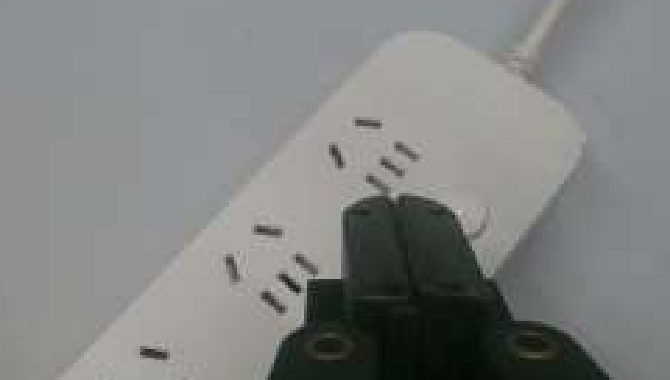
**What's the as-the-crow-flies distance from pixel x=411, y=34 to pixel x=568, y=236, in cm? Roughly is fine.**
about 8 centimetres

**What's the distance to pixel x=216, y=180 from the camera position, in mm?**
about 204 millimetres

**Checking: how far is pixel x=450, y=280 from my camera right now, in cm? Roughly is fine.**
about 8 centimetres

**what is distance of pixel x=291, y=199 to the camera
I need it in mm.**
about 165 millimetres

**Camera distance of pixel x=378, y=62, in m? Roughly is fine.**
about 0.18 metres

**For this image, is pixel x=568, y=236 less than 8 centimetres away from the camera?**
no

